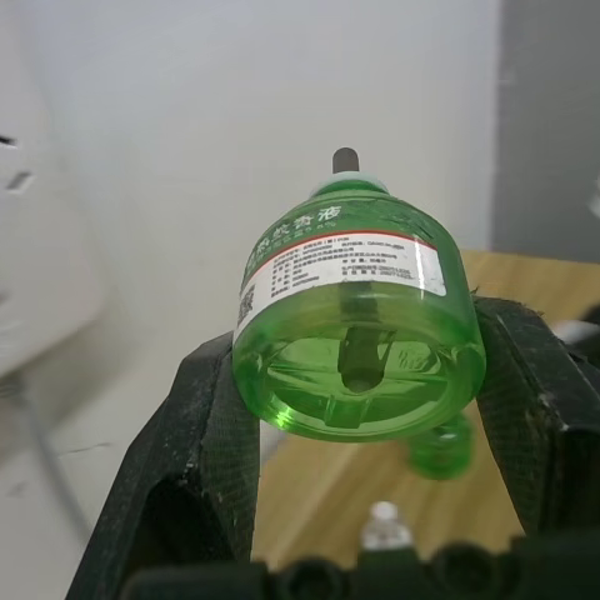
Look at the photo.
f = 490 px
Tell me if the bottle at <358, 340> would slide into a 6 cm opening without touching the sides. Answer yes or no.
Yes.
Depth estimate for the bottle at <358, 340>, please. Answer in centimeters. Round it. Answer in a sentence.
It's 8 cm away.
